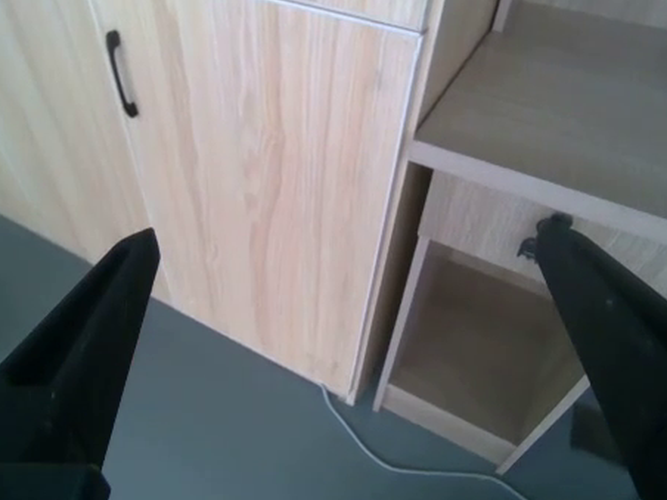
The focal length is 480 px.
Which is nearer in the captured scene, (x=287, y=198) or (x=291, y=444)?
(x=287, y=198)

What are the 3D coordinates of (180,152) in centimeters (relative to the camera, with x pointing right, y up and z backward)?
(-22.9, 14.6, -71.8)

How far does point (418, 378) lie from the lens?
3.248ft

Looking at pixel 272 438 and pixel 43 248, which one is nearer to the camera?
pixel 272 438

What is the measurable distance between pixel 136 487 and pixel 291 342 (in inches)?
15.65

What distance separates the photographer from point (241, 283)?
88.0cm

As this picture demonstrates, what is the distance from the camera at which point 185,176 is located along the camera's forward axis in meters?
0.751

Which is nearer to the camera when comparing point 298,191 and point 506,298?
point 298,191

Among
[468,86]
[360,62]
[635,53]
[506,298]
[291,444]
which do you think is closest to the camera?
[360,62]

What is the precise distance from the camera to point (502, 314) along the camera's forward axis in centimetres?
109.3

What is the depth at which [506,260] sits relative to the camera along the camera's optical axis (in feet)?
1.999

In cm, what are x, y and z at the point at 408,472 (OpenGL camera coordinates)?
(14.6, -44.1, -96.6)

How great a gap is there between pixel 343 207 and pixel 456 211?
5.78 inches

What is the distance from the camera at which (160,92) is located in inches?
25.86

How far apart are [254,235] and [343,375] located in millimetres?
346

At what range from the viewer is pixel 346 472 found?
95.4 cm

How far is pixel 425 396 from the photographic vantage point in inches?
38.08

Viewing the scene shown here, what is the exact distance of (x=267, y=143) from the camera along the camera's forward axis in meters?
0.637

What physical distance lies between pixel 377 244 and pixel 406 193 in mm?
82

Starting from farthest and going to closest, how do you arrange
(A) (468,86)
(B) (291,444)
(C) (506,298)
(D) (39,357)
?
(C) (506,298)
(B) (291,444)
(A) (468,86)
(D) (39,357)

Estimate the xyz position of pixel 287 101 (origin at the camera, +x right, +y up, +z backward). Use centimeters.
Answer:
(-5.6, 17.7, -58.0)

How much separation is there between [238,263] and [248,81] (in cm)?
34.7

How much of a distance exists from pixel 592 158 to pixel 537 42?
10.17 inches
